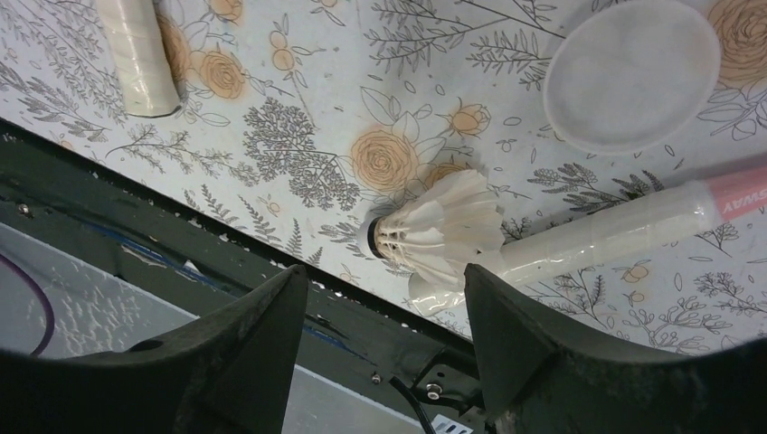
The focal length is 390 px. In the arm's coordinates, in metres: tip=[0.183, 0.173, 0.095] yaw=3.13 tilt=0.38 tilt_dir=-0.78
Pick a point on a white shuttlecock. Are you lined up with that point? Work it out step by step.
White shuttlecock: at (434, 231)
Where the gripper would land: (431, 163)
Gap right in the picture ≈ 0.008 m
Gap up in the picture ≈ -0.027 m
Picture right, in the arm's axes = (cos(yaw), sin(yaw)) = (cos(3.13), sin(3.13)) = (-1.000, 0.012)
Picture up, in the arm's axes = (-sin(yaw), cos(yaw)) = (-0.012, -1.000)
Move = gap right × picture right + gap up × picture up = 0.008 × (-1.000, 0.012) + (-0.027) × (-0.012, -1.000) = (-0.008, 0.027) m
New position = tip + move = (0.183, 0.173) + (-0.008, 0.027) = (0.175, 0.200) m
Length of the move = √((-0.008)² + 0.027²) = 0.028 m
Lined up (within 0.02 m)? 0.028 ≥ 0.02, so no
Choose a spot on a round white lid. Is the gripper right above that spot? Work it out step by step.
Round white lid: at (631, 74)
Where the gripper would land: (431, 163)
Gap right in the picture ≈ 0.086 m
Gap up in the picture ≈ 0.055 m
Picture right, in the arm's axes = (cos(yaw), sin(yaw)) = (cos(3.13), sin(3.13)) = (-1.000, 0.012)
Picture up, in the arm's axes = (-sin(yaw), cos(yaw)) = (-0.012, -1.000)
Move = gap right × picture right + gap up × picture up = 0.086 × (-1.000, 0.012) + 0.055 × (-0.012, -1.000) = (-0.087, -0.054) m
New position = tip + move = (0.183, 0.173) + (-0.087, -0.054) = (0.096, 0.119) m
Length of the move = √((-0.087)² + (-0.054)²) = 0.102 m
Lined up (within 0.02 m)? 0.102 ≥ 0.02, so no
